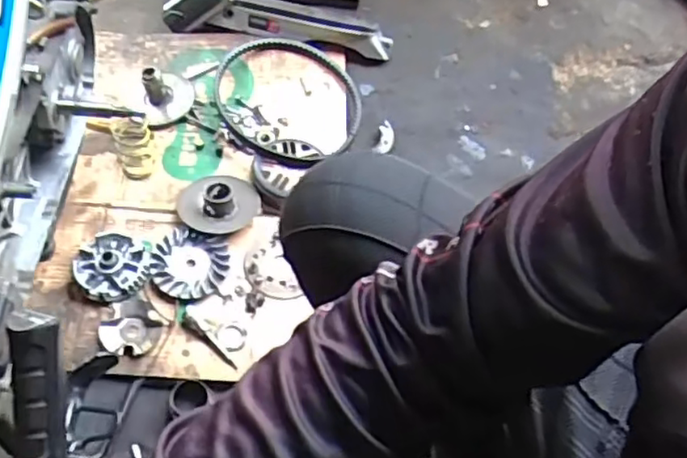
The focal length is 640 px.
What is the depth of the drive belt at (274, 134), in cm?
103.6
